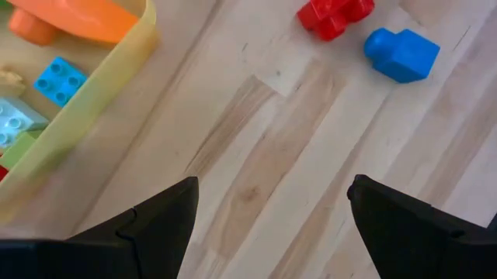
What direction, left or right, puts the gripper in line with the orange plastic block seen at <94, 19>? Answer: left
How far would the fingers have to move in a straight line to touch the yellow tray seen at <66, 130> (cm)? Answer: about 17.3cm
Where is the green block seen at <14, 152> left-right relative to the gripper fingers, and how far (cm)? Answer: left 19.8cm
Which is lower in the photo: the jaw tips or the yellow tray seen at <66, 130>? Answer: the jaw tips
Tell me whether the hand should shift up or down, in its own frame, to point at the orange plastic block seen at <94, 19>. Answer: up
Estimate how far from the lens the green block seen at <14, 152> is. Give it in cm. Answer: about 19.8cm
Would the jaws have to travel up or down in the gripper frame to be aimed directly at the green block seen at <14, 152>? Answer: down
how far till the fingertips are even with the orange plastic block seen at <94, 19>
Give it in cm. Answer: about 11.3cm
